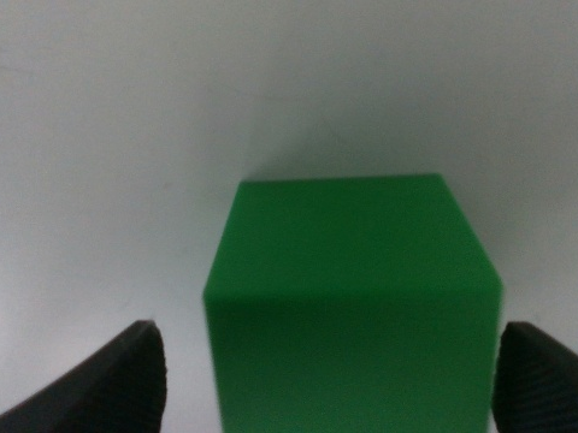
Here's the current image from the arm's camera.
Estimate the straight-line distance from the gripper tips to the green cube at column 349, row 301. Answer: 3.2 centimeters
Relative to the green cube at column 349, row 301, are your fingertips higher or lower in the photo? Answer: lower
